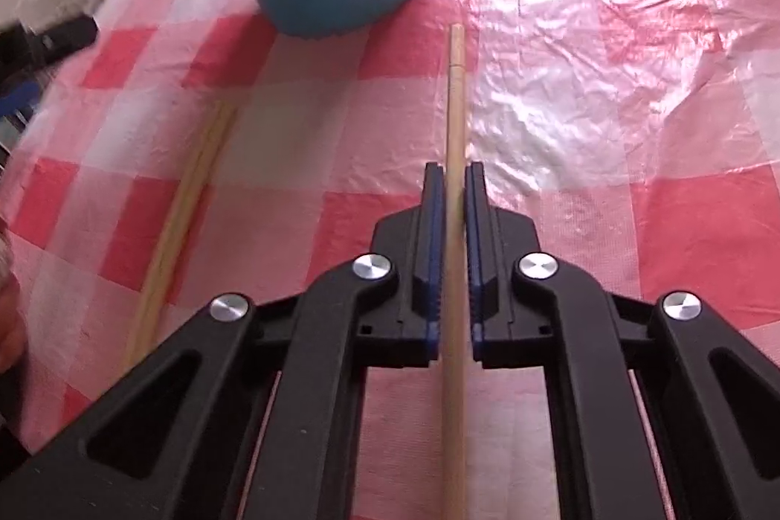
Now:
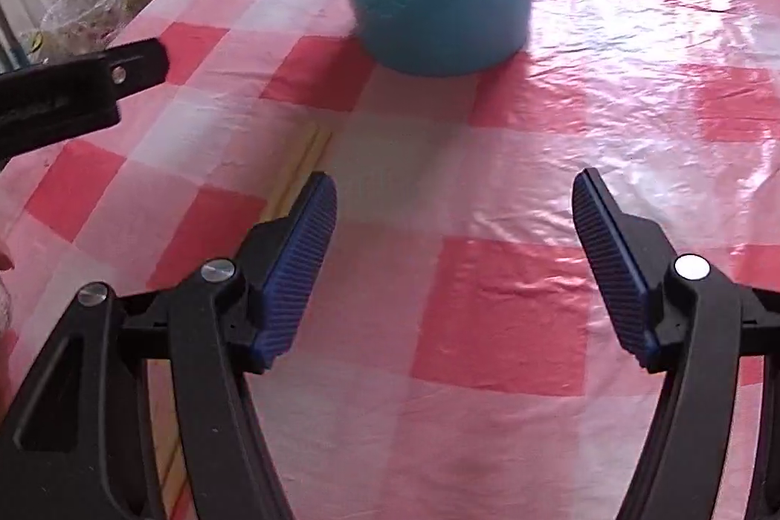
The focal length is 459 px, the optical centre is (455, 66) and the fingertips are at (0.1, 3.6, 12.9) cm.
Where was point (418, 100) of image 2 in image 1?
[312, 62]
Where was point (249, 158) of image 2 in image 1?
[170, 145]
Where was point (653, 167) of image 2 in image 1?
[546, 99]
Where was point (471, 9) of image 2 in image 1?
out of view
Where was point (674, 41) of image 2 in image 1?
out of view
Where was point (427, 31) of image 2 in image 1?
out of view
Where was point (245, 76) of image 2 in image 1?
[170, 67]
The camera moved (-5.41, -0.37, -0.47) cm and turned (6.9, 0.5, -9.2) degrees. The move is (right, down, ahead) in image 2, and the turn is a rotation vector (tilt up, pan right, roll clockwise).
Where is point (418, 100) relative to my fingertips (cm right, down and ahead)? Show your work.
Same point in image 1: (312, 62)
Lens distortion: small
Without the rotation = (312, 62) rotated by (-6.9, -0.5, 9.2) degrees = (305, 94)
Disparity in x = 305 - 418 = -113 px
Pixels from centre = 305 - 455 = -150 px
Depth = (focal length * move right - pixels from centre * move ahead) / disparity = (459 * (-5.41) - (-150) * (-0.47)) / (-113) = (-2483.19 - 70.5) / (-113) = -2553.69 / (-113) = 22.6 cm
Right of the camera = (x - centre x) * depth / focal length = (418 - 455) * 22.6 / 459 = -1.8 cm
Down from the camera = (y - centre y) * depth / focal length = (100 - 66) * 22.6 / 459 = 1.7 cm
From the fingertips = (right, down, depth) - fingertips = (-1.8, 1.7, 22.6) - (0.1, 3.6, 12.9) = (-1.9, -1.9, 9.7) cm
Between the fingers? no
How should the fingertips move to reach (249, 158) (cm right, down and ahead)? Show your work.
Same point in image 1: (170, 145)
Lens distortion: too large to triangulate
Estimated depth ~ 19.1 cm
Right of the camera ~ -9.4 cm
Down from the camera ~ 4.2 cm
From the fingertips = (right, down, depth) - fingertips = (-9.4, 4.2, 19.1) - (0.1, 3.6, 12.9) = (-9.5, 0.6, 6.2) cm
Between the fingers? no
